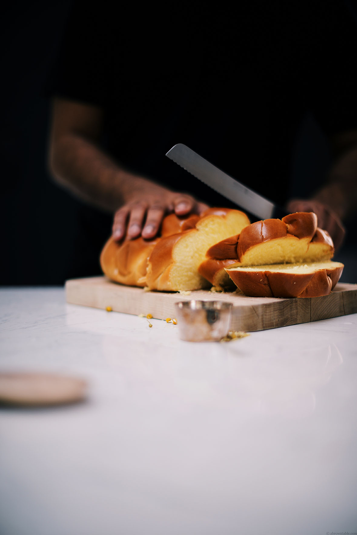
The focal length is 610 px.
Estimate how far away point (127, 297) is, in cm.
85.3
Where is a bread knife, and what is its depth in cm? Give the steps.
Location: (224, 183)
Edges: (170, 149), (280, 217)
Span in the image = √((280 - 170)² + (217 - 149)²) = 129 px
Physical span ≈ 18.1 cm
Depth = focal length · physical span / span in the image = 610 · 18.1 / 129 = 85.6 cm
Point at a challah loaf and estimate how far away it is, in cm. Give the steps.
Location: (170, 251)
Edges: (107, 276), (248, 220)
Span in the image = √((248 - 107)² + (276 - 220)²) = 152 px
Physical span ≈ 21.7 cm
Depth = focal length · physical span / span in the image = 610 · 21.7 / 152 = 87.1 cm
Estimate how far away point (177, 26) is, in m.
1.199
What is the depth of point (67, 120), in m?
1.269
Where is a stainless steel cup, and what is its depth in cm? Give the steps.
Location: (203, 320)
Edges: (177, 321), (230, 319)
Span in the image = √((230 - 177)² + (321 - 319)²) = 53 px
Physical span ≈ 5.7 cm
Depth = focal length · physical span / span in the image = 610 · 5.7 / 53 = 65.6 cm
